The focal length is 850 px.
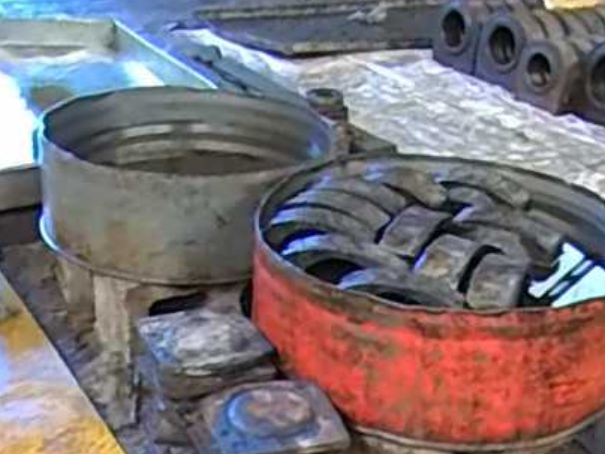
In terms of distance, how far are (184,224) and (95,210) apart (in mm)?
142

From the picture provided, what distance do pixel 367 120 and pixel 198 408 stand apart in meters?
1.683

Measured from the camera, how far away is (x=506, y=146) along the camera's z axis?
8.563 ft

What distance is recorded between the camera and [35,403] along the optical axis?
4.627 ft

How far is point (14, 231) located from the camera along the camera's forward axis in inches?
66.78

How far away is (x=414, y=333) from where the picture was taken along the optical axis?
1016 millimetres

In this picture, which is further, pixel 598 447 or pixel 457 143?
pixel 457 143

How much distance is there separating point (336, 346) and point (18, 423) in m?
0.607

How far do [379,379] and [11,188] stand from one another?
899mm

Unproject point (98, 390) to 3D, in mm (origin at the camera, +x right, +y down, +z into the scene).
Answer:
(-347, 277, 1439)

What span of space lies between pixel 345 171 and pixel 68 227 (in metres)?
0.457

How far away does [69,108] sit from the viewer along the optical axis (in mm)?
1522

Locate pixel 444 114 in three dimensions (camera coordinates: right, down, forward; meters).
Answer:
(0.447, -0.355, 2.702)

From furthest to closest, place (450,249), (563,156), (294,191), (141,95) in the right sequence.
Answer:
(563,156)
(141,95)
(294,191)
(450,249)

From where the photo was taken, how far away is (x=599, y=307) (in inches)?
41.31

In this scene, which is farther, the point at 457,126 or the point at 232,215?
the point at 457,126

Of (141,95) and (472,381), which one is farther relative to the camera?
(141,95)

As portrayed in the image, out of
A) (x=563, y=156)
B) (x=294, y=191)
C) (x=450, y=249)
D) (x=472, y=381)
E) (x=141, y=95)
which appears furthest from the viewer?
(x=563, y=156)

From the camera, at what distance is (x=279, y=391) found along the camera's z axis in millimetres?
1087

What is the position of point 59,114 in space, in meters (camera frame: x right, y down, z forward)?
(-0.441, -0.204, 1.534)

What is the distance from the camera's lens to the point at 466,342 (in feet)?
3.323

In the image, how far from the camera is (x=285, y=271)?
108.3 cm

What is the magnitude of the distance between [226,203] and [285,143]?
45.2cm
